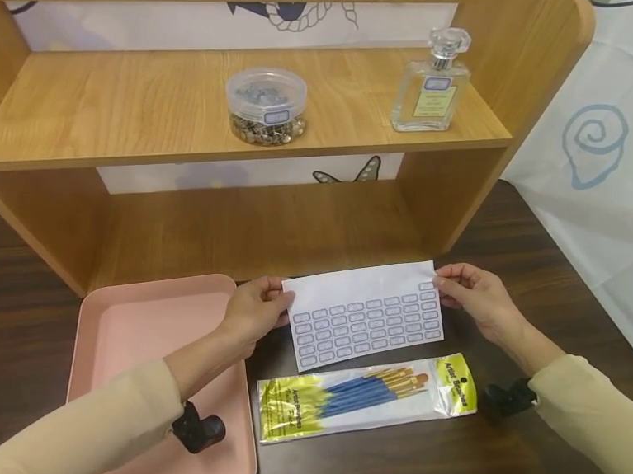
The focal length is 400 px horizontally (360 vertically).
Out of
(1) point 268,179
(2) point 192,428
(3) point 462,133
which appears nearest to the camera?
(2) point 192,428

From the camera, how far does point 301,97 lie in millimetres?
335

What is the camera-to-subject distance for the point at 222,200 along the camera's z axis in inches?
24.85

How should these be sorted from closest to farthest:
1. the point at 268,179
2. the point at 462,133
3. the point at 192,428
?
the point at 192,428, the point at 462,133, the point at 268,179

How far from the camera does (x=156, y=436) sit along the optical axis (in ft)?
1.006

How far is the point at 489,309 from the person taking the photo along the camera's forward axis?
445mm

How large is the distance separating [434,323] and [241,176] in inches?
14.90

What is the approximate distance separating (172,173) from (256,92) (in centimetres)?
30.1

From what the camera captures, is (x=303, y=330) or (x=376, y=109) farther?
(x=303, y=330)

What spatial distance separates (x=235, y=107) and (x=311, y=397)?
355 mm

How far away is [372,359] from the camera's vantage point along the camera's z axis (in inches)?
19.76

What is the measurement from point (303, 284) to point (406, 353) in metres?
0.172

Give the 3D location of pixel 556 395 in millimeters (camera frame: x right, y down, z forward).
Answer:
(220, 161, 370)

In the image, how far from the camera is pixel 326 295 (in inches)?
19.12

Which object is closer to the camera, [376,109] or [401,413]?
[376,109]

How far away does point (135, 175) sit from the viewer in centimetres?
60.2

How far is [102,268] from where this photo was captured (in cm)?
54.0

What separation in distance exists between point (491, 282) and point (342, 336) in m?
0.195

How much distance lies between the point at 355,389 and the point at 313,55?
0.436 m

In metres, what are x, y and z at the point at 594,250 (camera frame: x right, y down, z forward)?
(0.414, 0.023, 0.603)

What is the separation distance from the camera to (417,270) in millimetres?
512

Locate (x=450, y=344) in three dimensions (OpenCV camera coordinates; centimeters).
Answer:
(17.6, 15.8, 52.8)

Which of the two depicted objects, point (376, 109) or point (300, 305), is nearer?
point (376, 109)
